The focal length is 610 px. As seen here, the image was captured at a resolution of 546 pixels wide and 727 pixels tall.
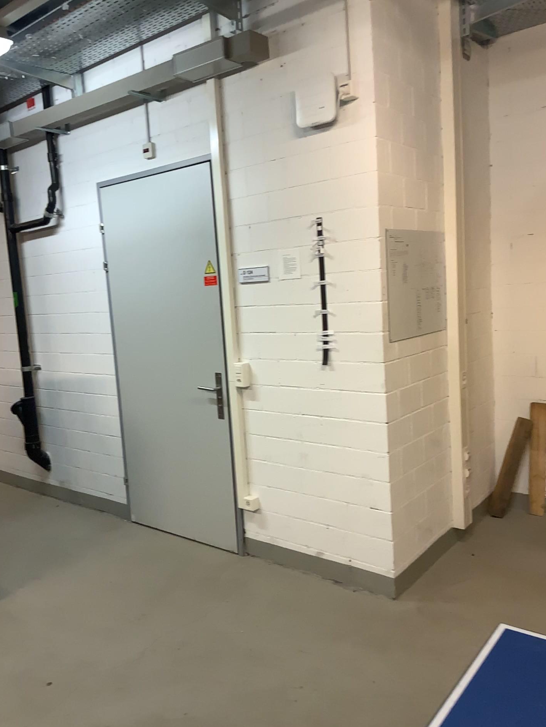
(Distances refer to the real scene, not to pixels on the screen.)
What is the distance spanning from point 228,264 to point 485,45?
2.08 m

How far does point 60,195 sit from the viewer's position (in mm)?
4420

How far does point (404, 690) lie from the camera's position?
7.83 ft

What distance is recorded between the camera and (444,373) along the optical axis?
3.35 meters

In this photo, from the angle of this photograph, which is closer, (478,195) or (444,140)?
(444,140)

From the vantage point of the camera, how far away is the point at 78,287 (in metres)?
4.40

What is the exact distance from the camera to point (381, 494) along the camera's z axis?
119 inches

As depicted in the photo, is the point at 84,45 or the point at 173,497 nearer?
the point at 84,45

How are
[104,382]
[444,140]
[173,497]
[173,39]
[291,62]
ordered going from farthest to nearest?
1. [104,382]
2. [173,497]
3. [173,39]
4. [444,140]
5. [291,62]

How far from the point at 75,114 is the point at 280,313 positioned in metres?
1.93

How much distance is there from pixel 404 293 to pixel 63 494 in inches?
129

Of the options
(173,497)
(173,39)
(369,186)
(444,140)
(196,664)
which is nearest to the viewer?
(196,664)

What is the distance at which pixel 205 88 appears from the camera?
3.40 m

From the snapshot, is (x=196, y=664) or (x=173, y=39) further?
(x=173, y=39)

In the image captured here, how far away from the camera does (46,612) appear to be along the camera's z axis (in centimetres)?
312

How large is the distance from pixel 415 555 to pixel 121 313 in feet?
7.81

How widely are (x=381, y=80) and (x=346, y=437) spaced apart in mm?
1716

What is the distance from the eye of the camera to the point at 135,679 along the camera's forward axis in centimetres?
255

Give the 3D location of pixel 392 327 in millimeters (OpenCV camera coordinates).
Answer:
(590, -177, 3021)

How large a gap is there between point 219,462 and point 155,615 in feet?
3.16

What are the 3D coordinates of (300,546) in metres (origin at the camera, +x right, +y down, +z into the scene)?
(0.15, 1.02, 3.42)

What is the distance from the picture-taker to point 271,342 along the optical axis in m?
3.35

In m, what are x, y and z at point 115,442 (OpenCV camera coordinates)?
(-1.12, 0.57, 4.36)
